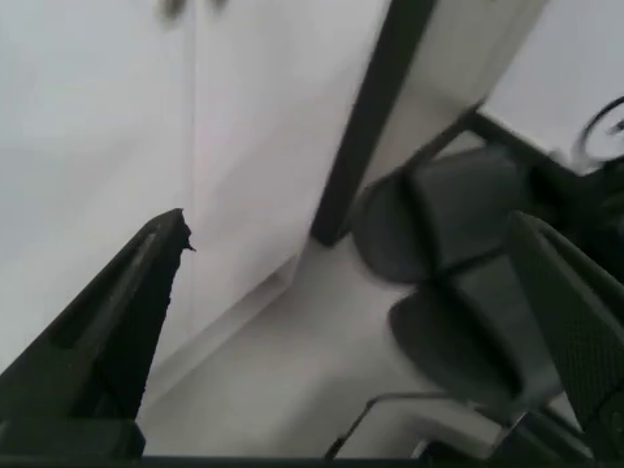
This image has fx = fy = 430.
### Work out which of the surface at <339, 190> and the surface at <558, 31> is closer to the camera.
the surface at <339, 190>

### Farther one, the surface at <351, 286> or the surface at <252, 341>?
the surface at <351, 286>

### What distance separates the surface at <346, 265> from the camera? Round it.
about 0.94 meters

